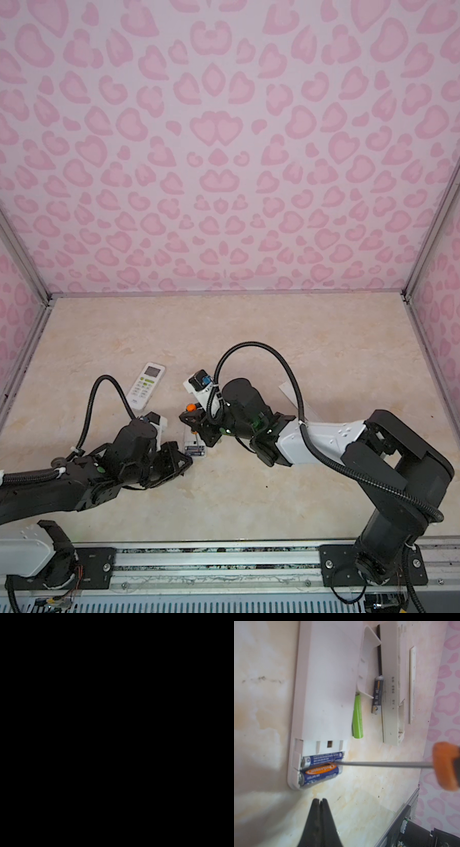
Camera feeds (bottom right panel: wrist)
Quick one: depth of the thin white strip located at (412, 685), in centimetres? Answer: 31.0 cm
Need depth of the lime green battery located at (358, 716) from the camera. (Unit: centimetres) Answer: 13.5 cm
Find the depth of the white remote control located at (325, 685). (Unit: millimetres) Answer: 82 mm
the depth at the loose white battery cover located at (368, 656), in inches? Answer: 5.9 in
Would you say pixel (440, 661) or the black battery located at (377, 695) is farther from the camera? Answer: Pixel (440, 661)
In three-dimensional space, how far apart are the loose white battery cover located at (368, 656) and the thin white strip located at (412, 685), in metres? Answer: 0.197 m
